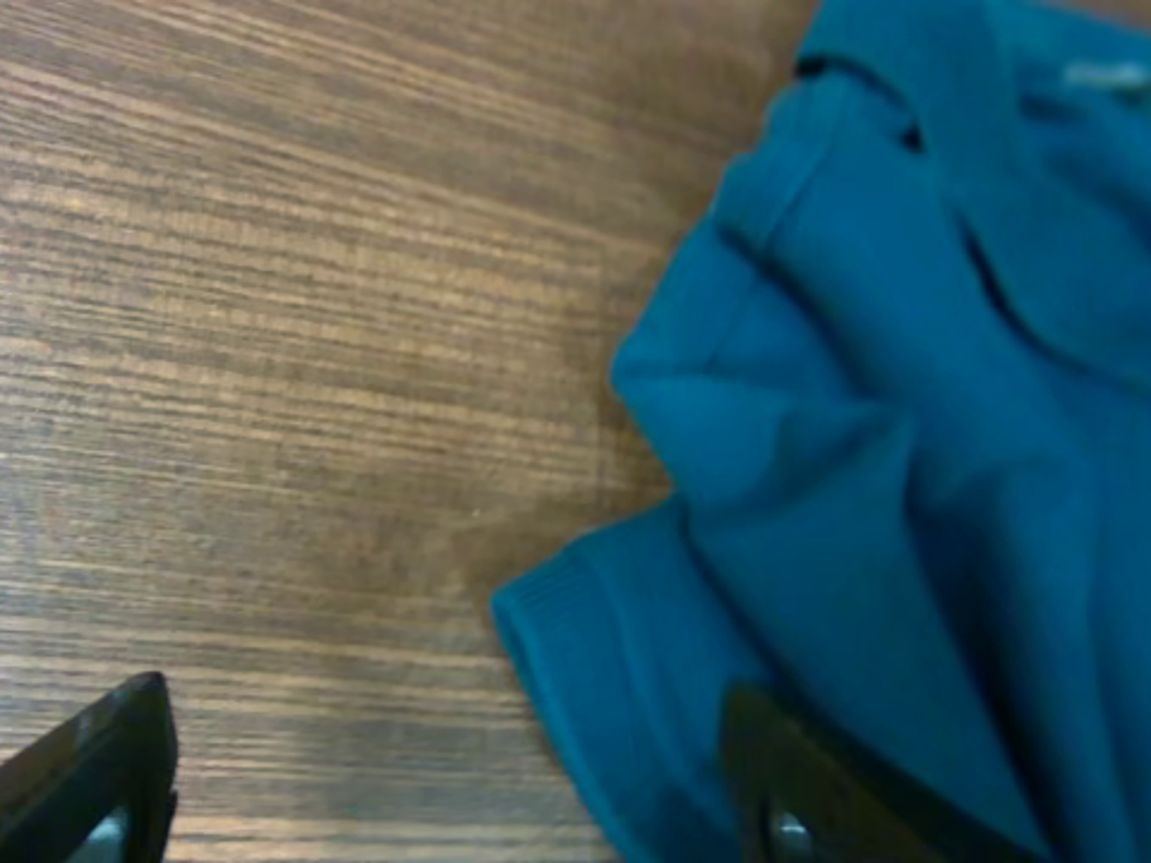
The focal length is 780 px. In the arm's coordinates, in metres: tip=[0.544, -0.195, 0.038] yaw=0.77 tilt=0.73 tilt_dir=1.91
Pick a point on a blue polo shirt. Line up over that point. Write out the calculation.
Blue polo shirt: at (931, 360)
Spot straight below the gripper: (375, 682)
Gap right in the picture ≈ 0.102 m
Gap up in the picture ≈ 0.060 m
Picture right, in the arm's axes = (cos(yaw), sin(yaw)) = (cos(0.77), sin(0.77)) = (0.718, 0.696)
Picture up, in the arm's axes = (-sin(yaw), cos(yaw)) = (-0.696, 0.718)
Move = gap right × picture right + gap up × picture up = 0.102 × (0.718, 0.696) + 0.060 × (-0.696, 0.718) = (0.031, 0.114) m
Goal = tip + move = (0.544, -0.195) + (0.031, 0.114) = (0.575, -0.081) m
Length of the move = √(0.031² + 0.114²) = 0.118 m
Lined up before moving (within 0.02 m)? 0.118 ≥ 0.02, so no
